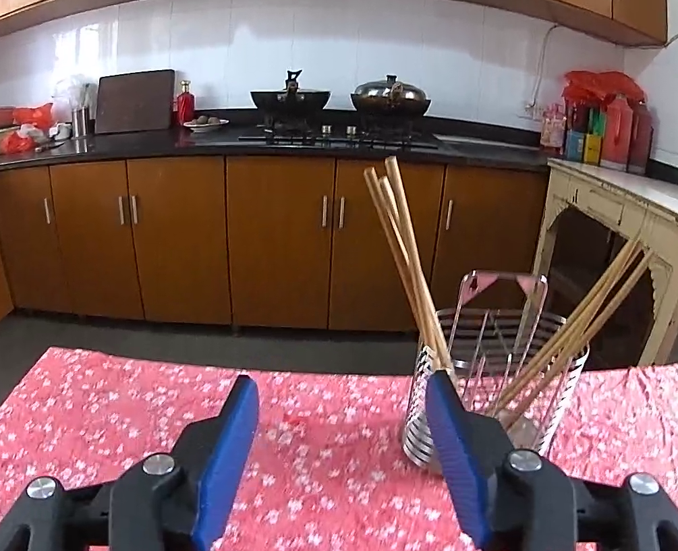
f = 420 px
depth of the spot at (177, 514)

~0.07 m

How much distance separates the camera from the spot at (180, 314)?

~1.57 m

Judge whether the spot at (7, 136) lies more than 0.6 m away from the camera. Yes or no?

yes

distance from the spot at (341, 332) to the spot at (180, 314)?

~0.65 m

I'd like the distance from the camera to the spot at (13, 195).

~1.32 m

